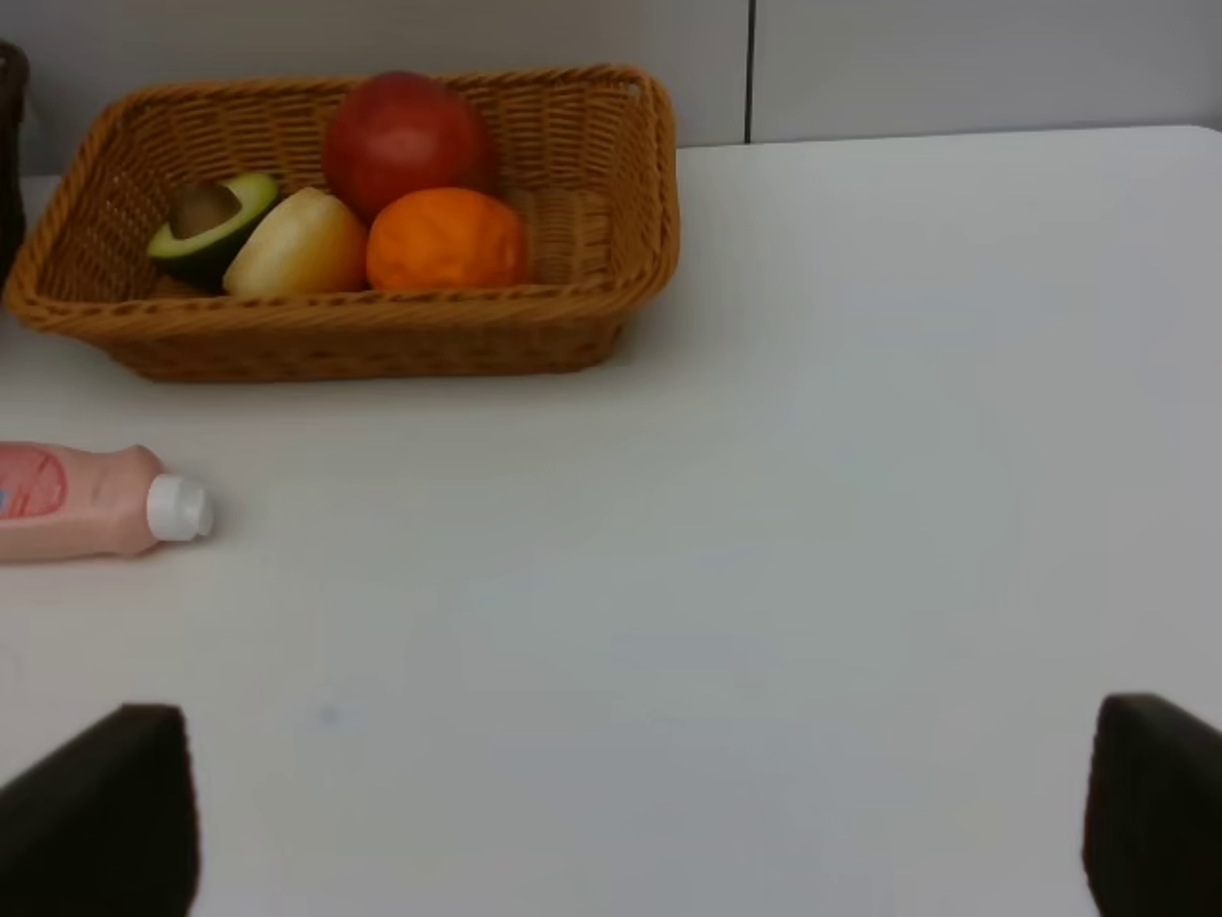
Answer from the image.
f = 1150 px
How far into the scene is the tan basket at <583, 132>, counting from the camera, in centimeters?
61.1 centimeters
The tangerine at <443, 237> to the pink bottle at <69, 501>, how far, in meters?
0.185 meters
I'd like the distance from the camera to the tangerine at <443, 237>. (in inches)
19.6 inches
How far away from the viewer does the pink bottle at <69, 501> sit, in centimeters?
45.7 centimeters
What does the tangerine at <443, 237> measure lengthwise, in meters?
0.070 meters
